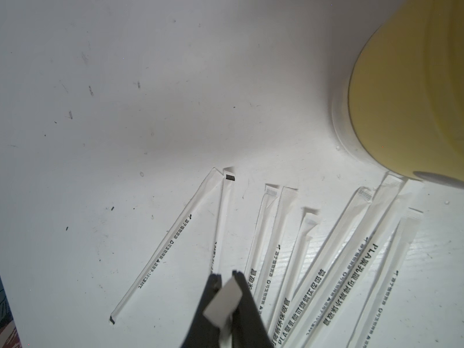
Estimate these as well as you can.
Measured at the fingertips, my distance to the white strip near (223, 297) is 0.8 inches.
